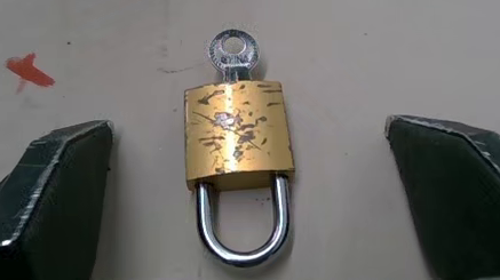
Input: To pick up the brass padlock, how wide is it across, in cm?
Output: Approx. 2.2 centimetres.
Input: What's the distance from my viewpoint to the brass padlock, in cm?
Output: Approx. 9.6 centimetres.
